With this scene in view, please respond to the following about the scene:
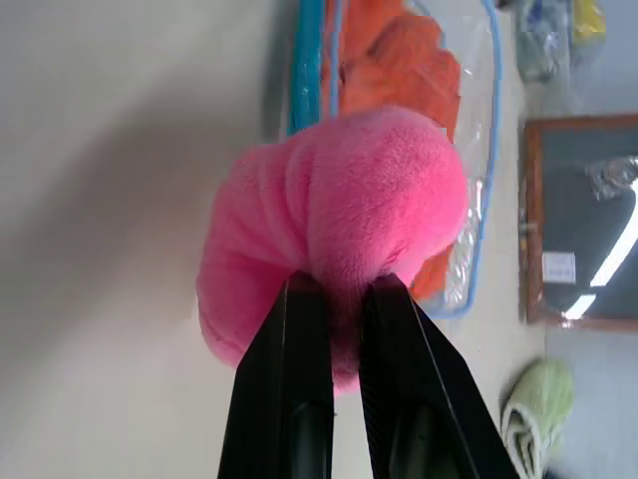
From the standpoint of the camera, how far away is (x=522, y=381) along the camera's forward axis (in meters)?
0.51

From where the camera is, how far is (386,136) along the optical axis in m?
0.08

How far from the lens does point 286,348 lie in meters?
0.07

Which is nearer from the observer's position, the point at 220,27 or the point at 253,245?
the point at 253,245

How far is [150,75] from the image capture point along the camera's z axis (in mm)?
149

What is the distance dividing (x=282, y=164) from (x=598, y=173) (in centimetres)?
62.4

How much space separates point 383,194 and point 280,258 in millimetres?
30

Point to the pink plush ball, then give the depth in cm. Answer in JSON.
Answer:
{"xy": [334, 226], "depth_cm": 7.8}

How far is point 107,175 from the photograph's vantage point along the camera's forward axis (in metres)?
0.14

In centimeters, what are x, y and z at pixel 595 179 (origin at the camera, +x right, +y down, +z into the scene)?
(40.2, -8.7, 55.3)

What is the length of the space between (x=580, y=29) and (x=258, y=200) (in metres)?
0.77

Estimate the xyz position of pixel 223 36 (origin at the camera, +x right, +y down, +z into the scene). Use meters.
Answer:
(-0.041, -0.092, 0.177)

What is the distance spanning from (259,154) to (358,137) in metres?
0.03

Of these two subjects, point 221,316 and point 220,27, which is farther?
point 220,27

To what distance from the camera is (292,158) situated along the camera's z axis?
0.292ft

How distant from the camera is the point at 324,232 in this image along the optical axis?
79mm

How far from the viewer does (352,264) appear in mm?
77

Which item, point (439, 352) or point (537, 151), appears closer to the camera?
point (439, 352)
